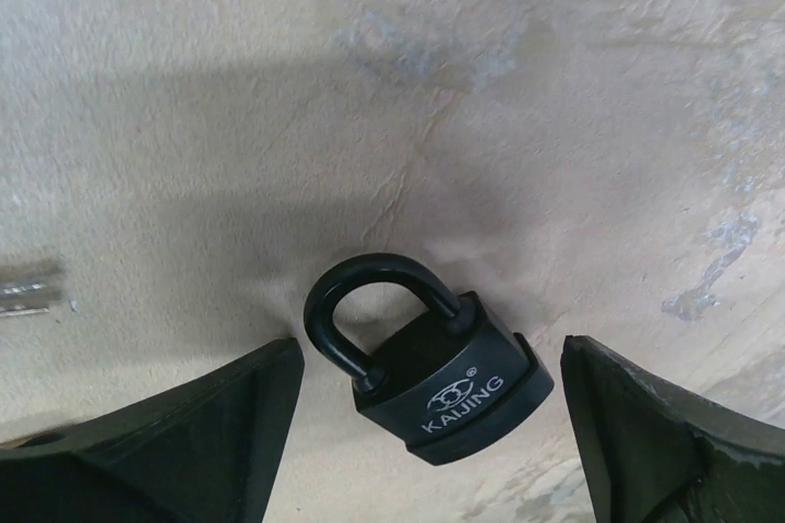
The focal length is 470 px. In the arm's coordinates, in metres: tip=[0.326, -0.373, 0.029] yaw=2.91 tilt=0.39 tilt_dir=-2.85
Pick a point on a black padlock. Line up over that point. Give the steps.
Black padlock: pixel (447, 371)
Where the gripper would land: (433, 345)
Error right in the image ≈ 0.001 m
Error up in the image ≈ -0.003 m
Image right, in the arm's axes = (cos(yaw), sin(yaw)) = (cos(2.91), sin(2.91)) = (-0.973, 0.230)
Image up, in the arm's axes = (-sin(yaw), cos(yaw)) = (-0.230, -0.973)
Move = error right * image right + error up * image up = 0.001 * (-0.973, 0.230) + (-0.003) * (-0.230, -0.973) = (0.000, 0.003) m
New position = tip + move = (0.326, -0.373) + (0.000, 0.003) = (0.326, -0.370) m
Length of the move = sqrt(0.000^2 + 0.003^2) = 0.003 m
Lined up already (within 0.02 m)? 0.003 < 0.02, so yes
